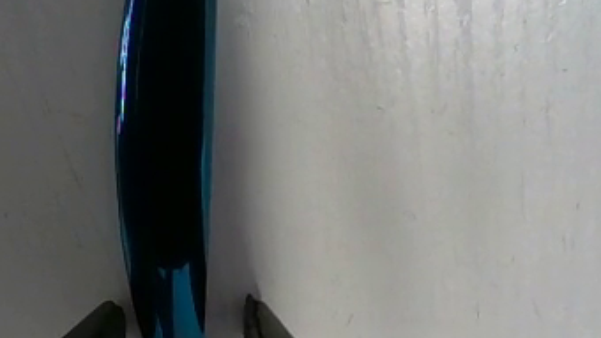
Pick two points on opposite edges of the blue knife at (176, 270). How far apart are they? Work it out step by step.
Real size ~ 1.5 cm
Endpoints: (127, 269), (205, 272)
Size in pixels = sqrt((205 - 127)**2 + (272 - 269)**2) = 78 px
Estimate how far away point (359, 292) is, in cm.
14.5
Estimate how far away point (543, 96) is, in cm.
12.1
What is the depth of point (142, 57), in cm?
11.3
